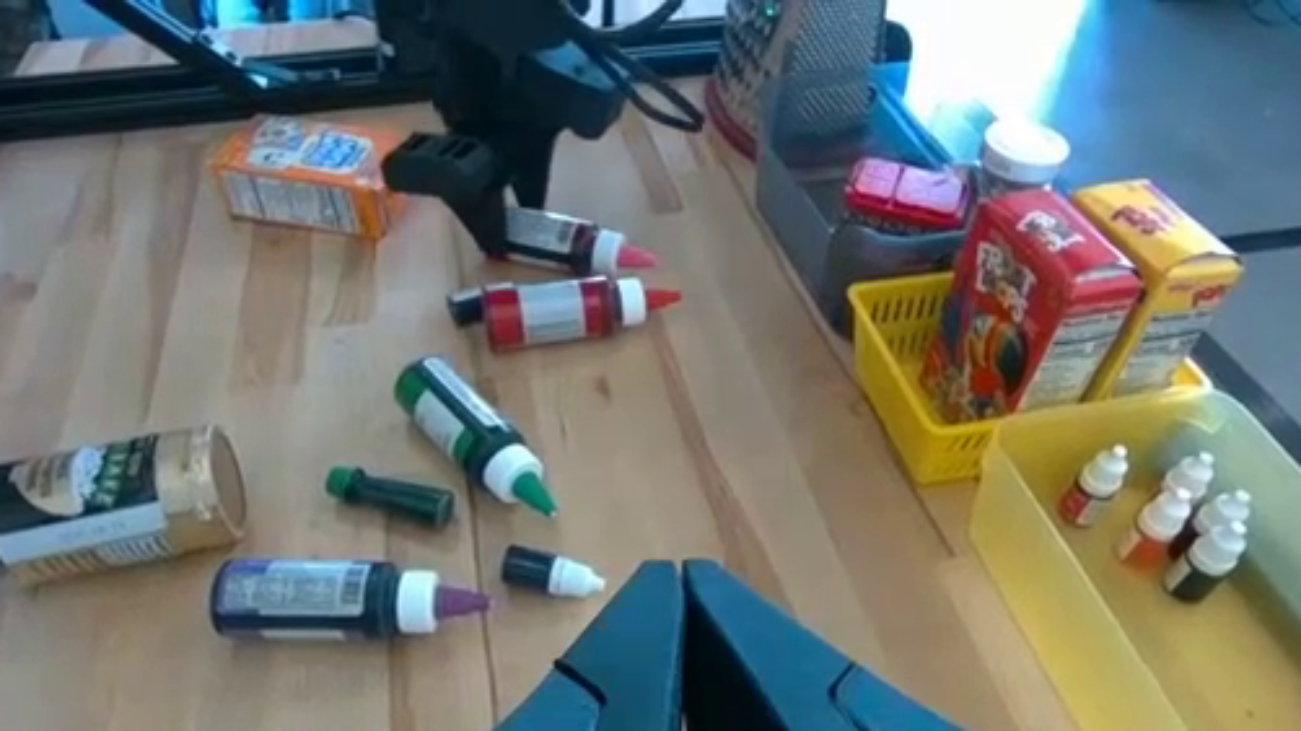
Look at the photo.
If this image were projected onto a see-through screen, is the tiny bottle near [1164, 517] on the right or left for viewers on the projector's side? right
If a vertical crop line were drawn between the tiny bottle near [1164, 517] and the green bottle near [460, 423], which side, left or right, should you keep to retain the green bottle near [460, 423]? left
